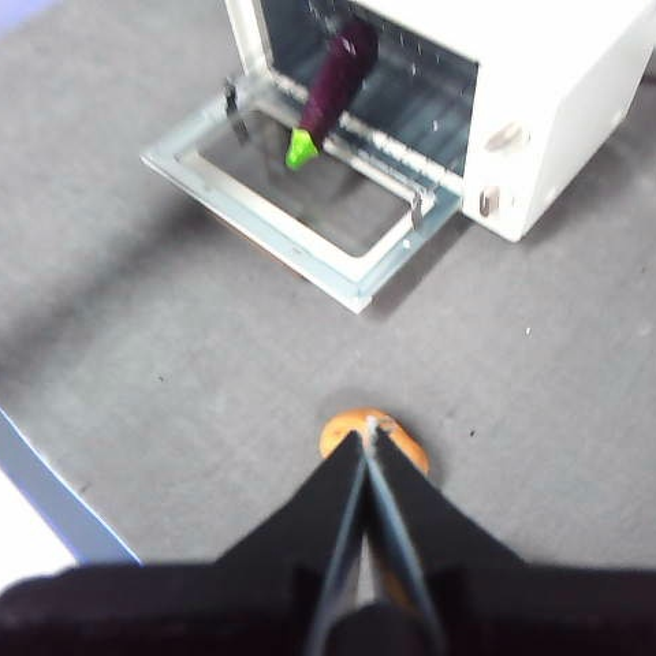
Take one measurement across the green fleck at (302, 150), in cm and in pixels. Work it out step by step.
Physical size: about 3.4 cm
Edges: (298, 168), (308, 131)
Apparent size = sqrt((308 - 298)^2 + (168 - 131)^2) = 38 px
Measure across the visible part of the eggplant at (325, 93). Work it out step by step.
Physical size: about 3.7 cm
Edges: (311, 85), (347, 106)
Apparent size = sqrt((347 - 311)^2 + (106 - 85)^2) = 42 px
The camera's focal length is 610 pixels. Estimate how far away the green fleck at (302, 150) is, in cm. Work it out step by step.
Distance = focal length * physical size / apparent size = 610 * 3.4 / 38 = 54.6 cm
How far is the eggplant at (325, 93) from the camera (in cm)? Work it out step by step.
Distance = focal length * physical size / apparent size = 610 * 3.7 / 42 = 53.7 cm
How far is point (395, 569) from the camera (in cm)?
9.1
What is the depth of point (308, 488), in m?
0.10
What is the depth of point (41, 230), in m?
0.64
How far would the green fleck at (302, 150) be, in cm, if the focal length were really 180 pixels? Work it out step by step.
Distance = focal length * physical size / apparent size = 180 * 3.4 / 38 = 16.1 cm
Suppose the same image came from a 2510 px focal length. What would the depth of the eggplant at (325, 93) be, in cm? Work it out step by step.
Distance = focal length * physical size / apparent size = 2510 * 3.7 / 42 = 221.1 cm
